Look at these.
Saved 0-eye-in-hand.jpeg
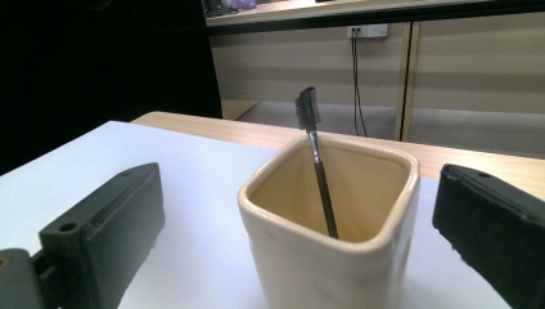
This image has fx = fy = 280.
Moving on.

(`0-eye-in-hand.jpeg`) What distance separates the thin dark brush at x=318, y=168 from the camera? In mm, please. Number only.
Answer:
187
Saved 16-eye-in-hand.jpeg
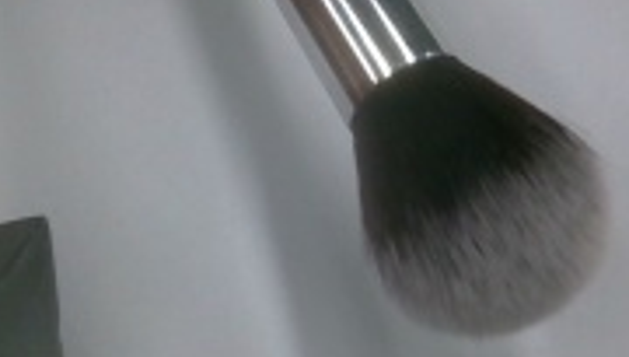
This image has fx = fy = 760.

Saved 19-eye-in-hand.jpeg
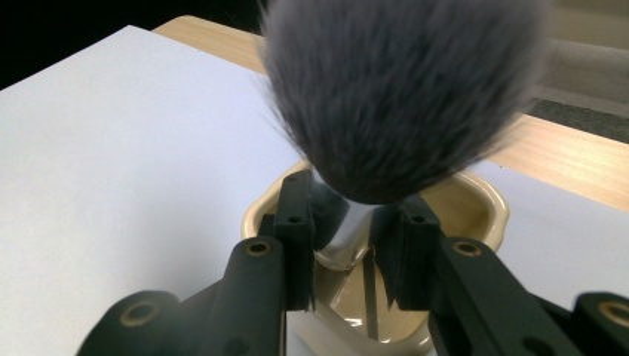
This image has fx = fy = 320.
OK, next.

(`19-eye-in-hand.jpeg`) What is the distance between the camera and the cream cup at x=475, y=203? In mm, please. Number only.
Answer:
128
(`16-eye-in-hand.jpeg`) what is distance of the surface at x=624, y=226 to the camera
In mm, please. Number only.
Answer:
170
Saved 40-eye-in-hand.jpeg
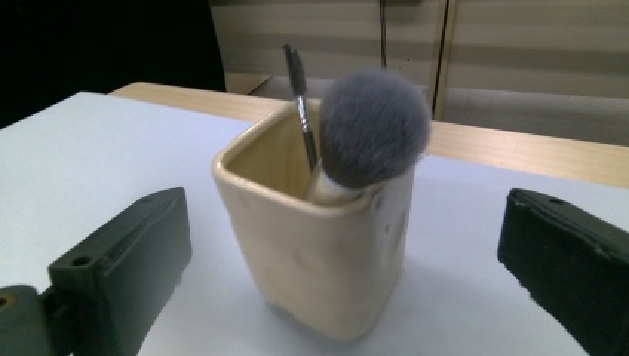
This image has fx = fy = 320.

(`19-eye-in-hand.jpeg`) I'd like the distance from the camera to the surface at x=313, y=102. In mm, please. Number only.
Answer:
60
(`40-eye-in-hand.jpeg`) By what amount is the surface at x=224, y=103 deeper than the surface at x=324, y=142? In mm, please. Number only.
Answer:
413
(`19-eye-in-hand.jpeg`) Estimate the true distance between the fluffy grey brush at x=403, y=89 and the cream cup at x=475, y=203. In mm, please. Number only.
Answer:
92
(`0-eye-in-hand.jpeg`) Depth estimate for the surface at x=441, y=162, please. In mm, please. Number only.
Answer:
344
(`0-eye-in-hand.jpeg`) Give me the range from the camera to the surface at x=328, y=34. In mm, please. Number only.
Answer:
1322
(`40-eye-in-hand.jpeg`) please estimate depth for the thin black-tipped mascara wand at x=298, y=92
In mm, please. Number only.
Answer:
187
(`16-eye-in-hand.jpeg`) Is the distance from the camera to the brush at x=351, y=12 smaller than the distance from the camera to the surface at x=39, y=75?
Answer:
yes
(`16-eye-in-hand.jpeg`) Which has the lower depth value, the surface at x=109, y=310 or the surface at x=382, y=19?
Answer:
surface at x=382, y=19
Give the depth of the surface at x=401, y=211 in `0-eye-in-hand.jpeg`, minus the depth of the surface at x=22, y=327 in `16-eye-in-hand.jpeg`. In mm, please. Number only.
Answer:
42
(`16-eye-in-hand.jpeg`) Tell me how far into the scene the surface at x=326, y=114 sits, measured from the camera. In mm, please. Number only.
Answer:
183
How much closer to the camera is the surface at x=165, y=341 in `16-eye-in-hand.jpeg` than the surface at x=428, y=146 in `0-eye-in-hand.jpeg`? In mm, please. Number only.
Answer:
216
